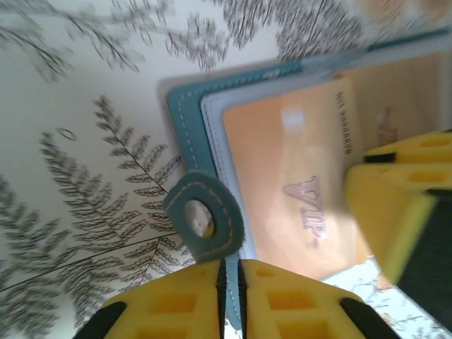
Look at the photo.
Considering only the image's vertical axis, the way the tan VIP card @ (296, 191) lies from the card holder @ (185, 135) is down.
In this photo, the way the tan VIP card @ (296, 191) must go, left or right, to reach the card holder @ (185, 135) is left.
